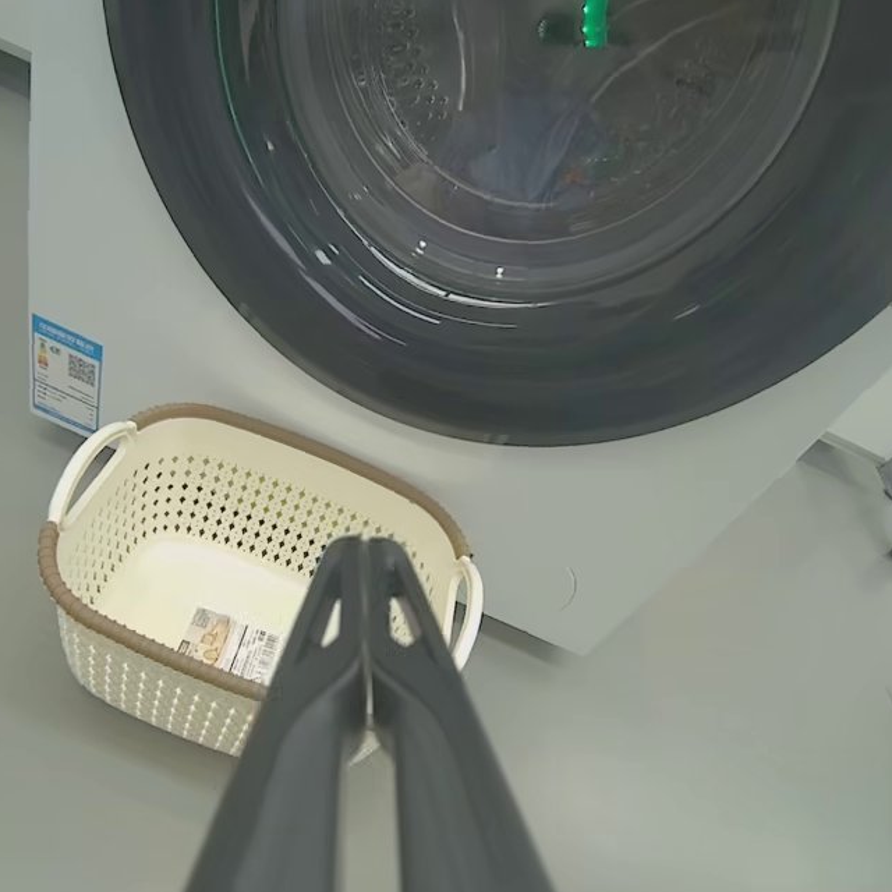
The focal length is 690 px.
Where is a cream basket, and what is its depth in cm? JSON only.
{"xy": [204, 519], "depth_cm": 62.7}
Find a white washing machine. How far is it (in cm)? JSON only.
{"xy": [508, 209], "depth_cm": 51.4}
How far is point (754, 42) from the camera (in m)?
0.37
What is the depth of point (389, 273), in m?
0.48
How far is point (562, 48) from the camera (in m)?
0.44
